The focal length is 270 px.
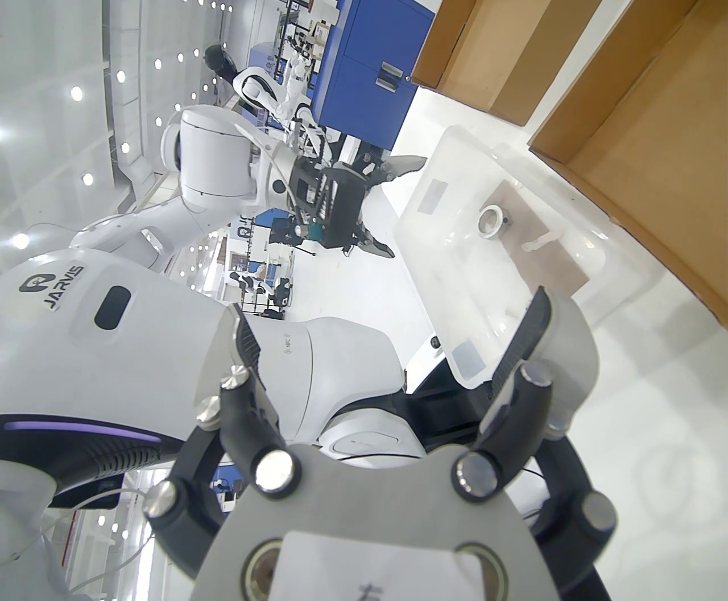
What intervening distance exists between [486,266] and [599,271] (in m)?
0.14

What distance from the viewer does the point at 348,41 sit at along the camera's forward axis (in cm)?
116.1

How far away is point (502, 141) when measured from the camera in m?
0.41

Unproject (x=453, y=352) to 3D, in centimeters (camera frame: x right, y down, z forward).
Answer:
(9.7, 7.8, 33.3)

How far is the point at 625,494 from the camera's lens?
0.23m

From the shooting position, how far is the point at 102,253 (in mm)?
332

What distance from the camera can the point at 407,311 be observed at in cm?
168.2

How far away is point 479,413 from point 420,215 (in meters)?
0.70

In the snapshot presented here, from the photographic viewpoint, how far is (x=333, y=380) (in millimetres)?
459

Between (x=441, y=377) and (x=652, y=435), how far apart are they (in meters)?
0.76

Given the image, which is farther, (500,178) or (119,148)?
(119,148)

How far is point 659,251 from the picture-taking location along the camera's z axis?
0.21 metres

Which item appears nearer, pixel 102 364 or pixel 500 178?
pixel 102 364

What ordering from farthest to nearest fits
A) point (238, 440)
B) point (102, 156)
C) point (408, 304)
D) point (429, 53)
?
point (102, 156), point (408, 304), point (429, 53), point (238, 440)

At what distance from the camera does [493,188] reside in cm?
41.5

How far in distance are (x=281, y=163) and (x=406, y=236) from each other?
0.827 feet

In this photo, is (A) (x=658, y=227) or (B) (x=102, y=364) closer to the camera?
(A) (x=658, y=227)

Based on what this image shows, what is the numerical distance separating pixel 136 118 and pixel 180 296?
558.3 centimetres

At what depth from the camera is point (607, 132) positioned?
10.92 inches

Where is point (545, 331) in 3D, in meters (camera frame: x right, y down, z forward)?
(0.050, 0.013, 0.080)

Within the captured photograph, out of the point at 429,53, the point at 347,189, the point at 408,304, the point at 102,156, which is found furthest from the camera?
the point at 102,156

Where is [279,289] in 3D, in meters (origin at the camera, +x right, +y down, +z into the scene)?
(-1.402, 0.012, 4.046)

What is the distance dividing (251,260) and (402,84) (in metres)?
3.47
